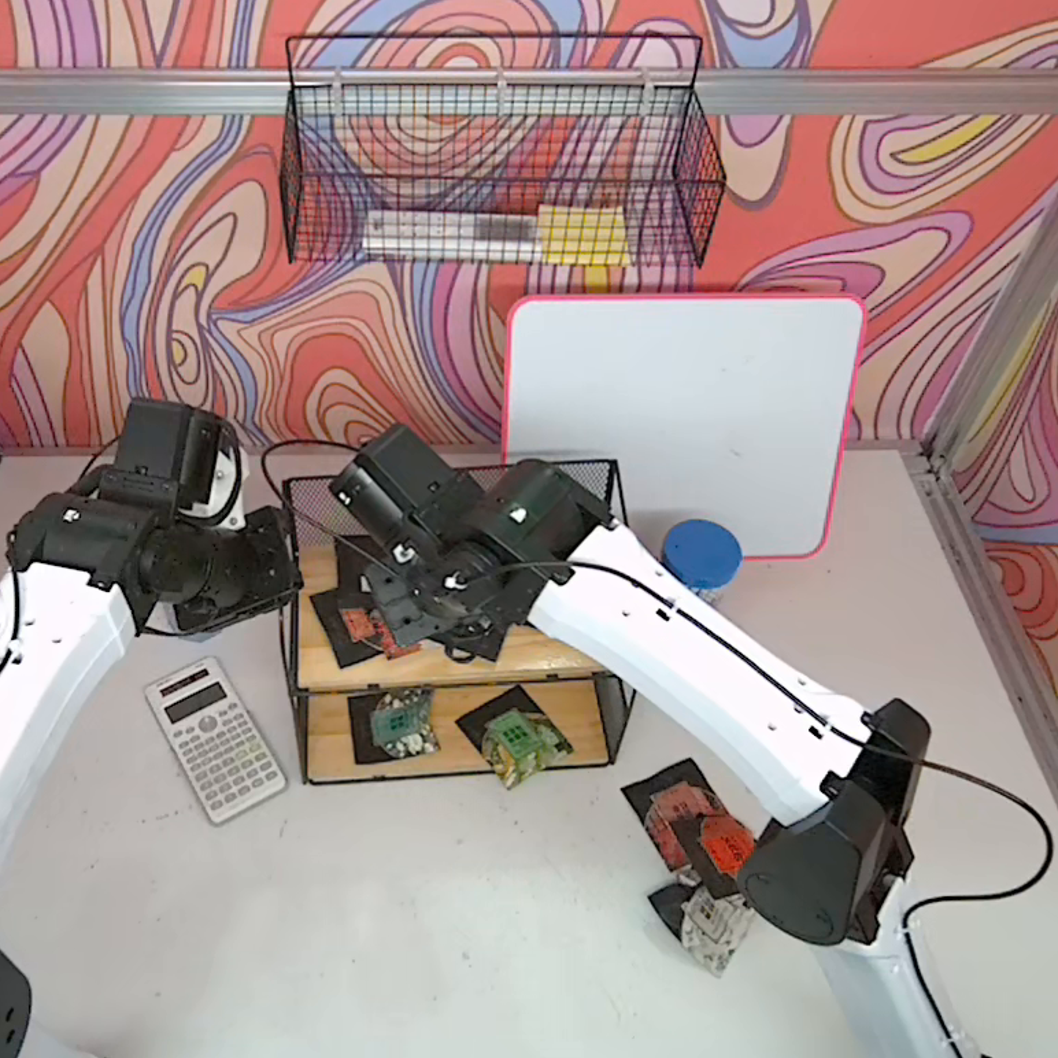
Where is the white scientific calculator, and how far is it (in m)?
(210, 732), 0.971 m
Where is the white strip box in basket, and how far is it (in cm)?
(391, 239), 83.6 cm
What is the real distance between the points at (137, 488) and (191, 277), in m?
0.546
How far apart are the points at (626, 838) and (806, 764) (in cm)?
44.1
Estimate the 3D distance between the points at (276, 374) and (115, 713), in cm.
43.6
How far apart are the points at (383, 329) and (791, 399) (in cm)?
44.8
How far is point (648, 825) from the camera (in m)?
0.923
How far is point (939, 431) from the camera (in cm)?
123.8
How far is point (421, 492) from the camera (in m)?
0.601
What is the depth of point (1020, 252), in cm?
105.9
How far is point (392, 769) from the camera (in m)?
0.946
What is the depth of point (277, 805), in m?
0.938
